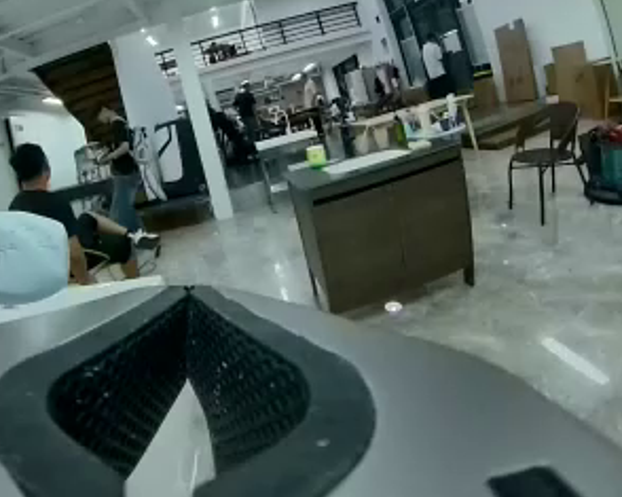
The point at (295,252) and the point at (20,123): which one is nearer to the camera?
The point at (295,252)
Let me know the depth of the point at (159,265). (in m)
2.74 metres
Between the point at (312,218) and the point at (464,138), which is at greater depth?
The point at (464,138)
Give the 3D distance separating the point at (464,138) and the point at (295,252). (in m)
3.43 metres
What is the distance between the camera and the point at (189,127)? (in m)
3.73 metres
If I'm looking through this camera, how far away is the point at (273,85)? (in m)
4.79 metres
